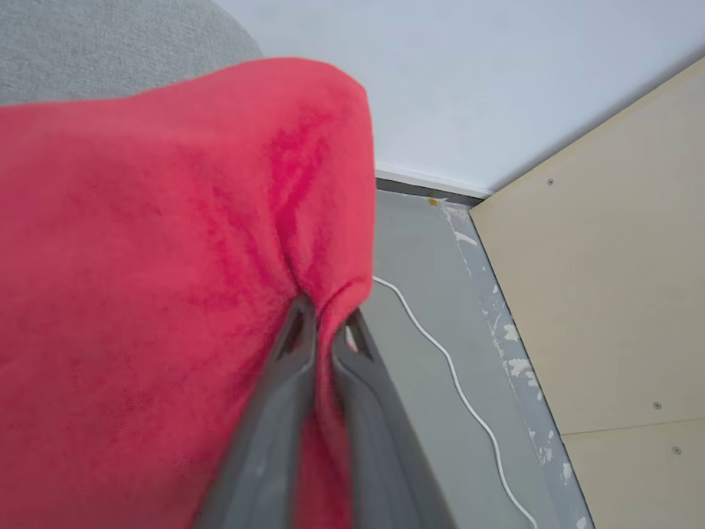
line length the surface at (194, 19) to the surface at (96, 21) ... 7.3 cm
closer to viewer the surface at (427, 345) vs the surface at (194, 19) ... The surface at (194, 19)
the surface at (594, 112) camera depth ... 71.1 cm
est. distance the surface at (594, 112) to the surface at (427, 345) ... 52.0 cm
